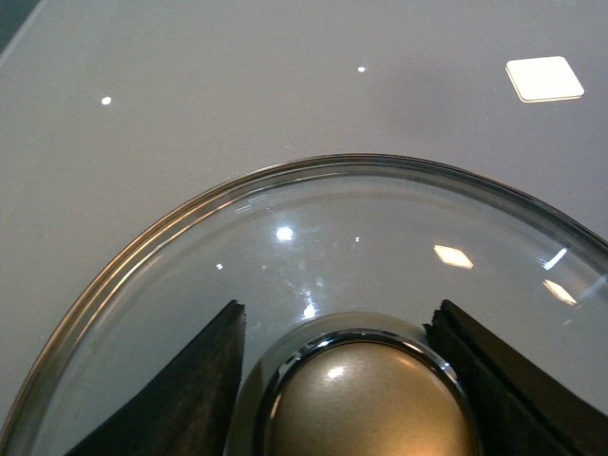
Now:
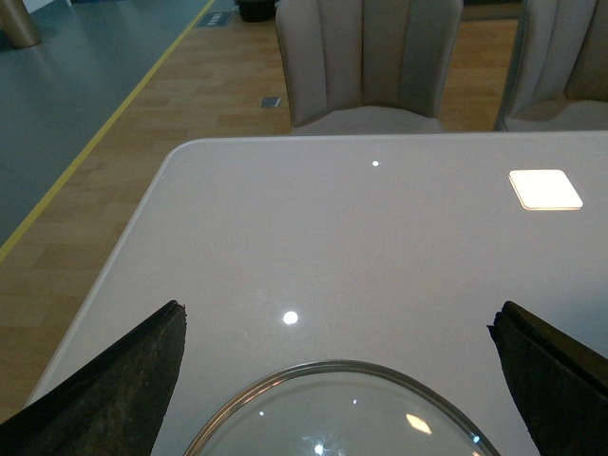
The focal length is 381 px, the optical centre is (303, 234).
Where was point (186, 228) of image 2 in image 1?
[101, 37]
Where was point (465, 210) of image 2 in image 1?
out of view
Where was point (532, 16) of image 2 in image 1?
out of view
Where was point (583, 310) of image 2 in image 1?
out of view
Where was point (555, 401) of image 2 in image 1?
on the gripper
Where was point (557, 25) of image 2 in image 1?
out of view
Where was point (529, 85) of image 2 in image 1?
out of view
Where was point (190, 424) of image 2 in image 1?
[95, 275]
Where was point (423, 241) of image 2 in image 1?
[456, 14]
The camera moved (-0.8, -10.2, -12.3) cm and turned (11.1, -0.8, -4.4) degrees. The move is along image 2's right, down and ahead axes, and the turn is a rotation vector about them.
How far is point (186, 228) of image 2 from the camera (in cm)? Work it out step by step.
In image 1: (101, 37)
Lens distortion: small
With the camera's turn undone = (101, 37) rotated by (-11.1, 0.8, 4.4) degrees = (135, 111)
Disparity in y = 111 - 228 = -117 px
Pixels from centre = 111 - 234 = -123 px
Depth = (focal length * move down - pixels from centre * move ahead) / disparity = (381 * (-10.2) - (-123) * (-12.3)) / (-117) = (-3886.2 - 1512.9) / (-117) = -5399.1 / (-117) = 46.1 cm
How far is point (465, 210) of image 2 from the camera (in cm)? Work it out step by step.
In image 1: out of view, so can't triangulate
Depth: about 44.4 cm
